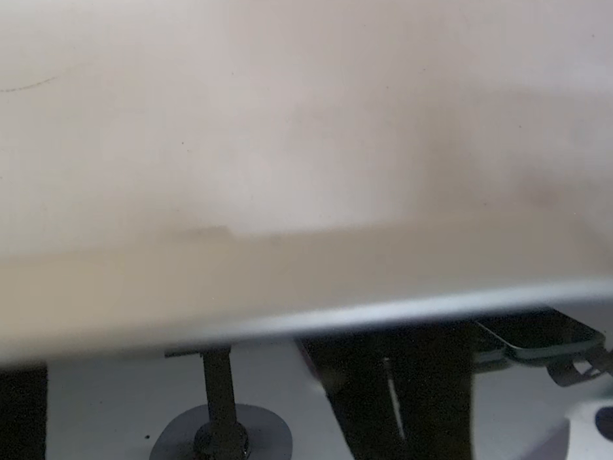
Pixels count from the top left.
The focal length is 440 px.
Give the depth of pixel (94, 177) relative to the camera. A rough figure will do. approx. 0.19 m
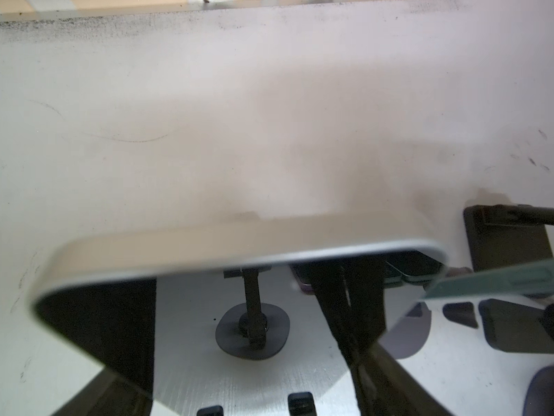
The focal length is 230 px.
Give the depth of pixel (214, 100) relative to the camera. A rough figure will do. approx. 0.23 m
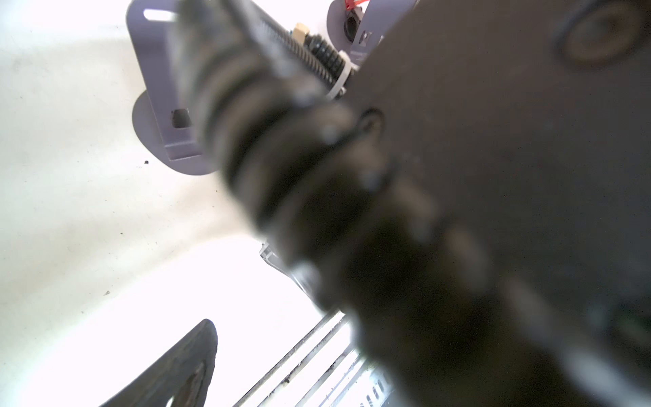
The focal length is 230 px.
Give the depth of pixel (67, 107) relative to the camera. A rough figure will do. approx. 0.17 m
